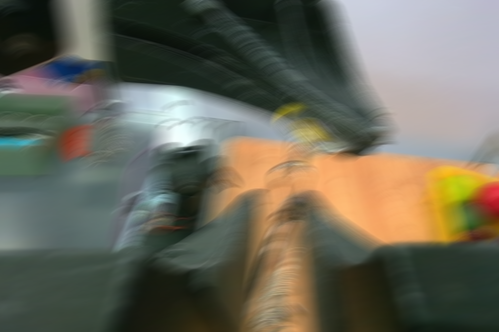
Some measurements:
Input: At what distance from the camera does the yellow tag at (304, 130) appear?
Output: 11.6 centimetres
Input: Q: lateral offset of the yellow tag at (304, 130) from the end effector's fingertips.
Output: 1.5 centimetres right
